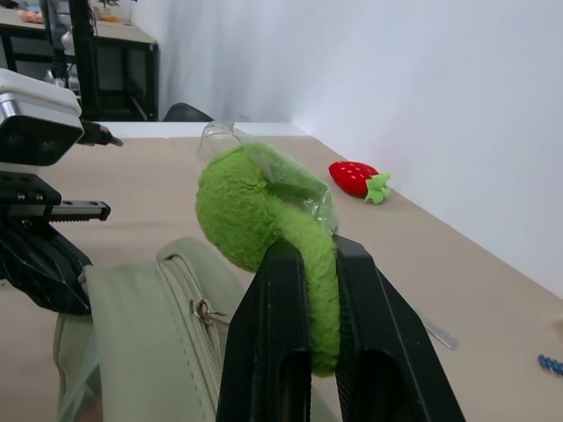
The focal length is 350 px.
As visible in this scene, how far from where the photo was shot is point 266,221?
94 millimetres

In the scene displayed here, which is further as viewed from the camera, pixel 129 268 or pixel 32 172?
pixel 32 172

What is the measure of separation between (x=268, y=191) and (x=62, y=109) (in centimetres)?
15.0

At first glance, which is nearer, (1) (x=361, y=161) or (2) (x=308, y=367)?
(2) (x=308, y=367)

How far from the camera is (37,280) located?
0.164m

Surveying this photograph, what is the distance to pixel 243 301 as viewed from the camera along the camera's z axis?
0.071m

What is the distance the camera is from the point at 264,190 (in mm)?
95

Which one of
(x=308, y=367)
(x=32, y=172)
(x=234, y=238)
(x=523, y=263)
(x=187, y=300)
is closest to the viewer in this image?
(x=308, y=367)

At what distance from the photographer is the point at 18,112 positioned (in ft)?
0.525

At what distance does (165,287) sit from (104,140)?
0.483 ft

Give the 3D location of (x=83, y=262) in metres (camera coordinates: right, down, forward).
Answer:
(-0.099, 0.026, 0.178)

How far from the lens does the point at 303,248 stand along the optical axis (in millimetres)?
83

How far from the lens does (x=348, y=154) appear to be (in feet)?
2.699

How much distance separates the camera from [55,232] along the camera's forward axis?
0.191m

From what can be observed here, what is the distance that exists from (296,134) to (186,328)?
83.6 cm

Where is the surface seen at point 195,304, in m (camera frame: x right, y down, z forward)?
(-0.034, 0.039, 0.145)

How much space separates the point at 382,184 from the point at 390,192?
2.77 inches

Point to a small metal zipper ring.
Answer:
(205, 309)
